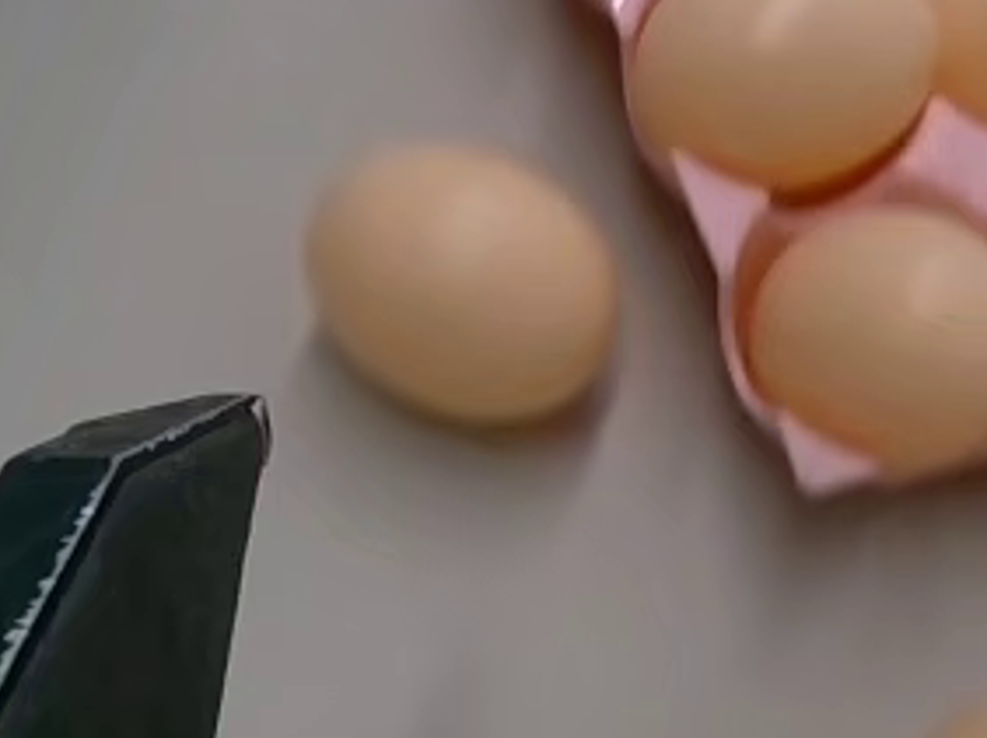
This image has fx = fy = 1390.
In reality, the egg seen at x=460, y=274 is 0.049m wide.
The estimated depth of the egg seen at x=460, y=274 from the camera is 0.198m.
